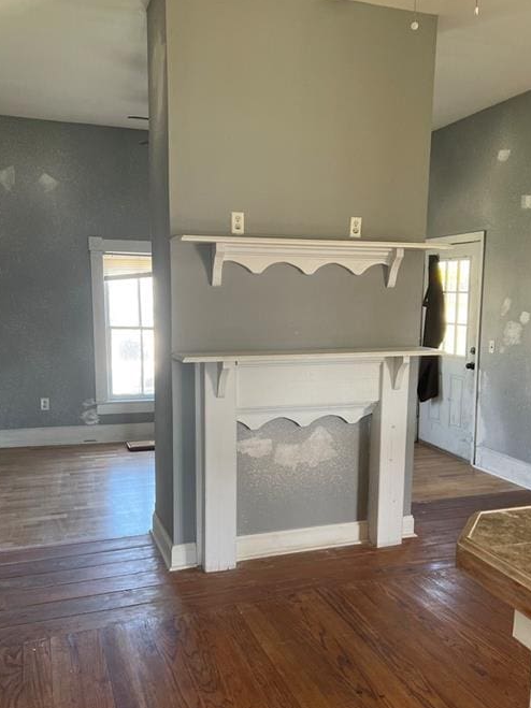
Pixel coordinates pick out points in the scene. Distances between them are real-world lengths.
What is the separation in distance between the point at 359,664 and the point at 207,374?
1.34 m

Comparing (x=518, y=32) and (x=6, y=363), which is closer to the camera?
(x=518, y=32)

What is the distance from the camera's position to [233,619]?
7.57 ft

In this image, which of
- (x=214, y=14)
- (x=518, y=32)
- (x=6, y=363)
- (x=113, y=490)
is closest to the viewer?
(x=214, y=14)

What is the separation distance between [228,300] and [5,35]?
6.77 feet

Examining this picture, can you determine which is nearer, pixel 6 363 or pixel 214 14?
pixel 214 14

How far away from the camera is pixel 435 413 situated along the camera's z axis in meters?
5.14

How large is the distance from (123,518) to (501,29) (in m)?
3.54

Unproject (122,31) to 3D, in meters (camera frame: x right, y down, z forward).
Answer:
(-0.80, -1.79, 3.12)

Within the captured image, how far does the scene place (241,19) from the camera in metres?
2.63

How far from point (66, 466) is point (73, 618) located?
7.43 feet

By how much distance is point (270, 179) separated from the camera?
2755 mm

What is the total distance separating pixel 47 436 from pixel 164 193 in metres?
3.15

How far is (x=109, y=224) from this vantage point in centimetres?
506

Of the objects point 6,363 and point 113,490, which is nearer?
point 113,490

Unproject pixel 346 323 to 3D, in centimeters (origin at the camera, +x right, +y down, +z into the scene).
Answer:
(43, -16, 297)

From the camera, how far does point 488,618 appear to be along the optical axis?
7.75 ft

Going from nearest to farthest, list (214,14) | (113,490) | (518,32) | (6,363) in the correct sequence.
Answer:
(214,14) → (518,32) → (113,490) → (6,363)

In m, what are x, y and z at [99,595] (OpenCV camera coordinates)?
(-0.76, 1.10, 2.47)

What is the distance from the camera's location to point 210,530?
2678mm

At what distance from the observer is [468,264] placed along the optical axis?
470 cm

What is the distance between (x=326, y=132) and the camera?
111 inches

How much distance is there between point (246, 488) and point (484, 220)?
3.01 metres
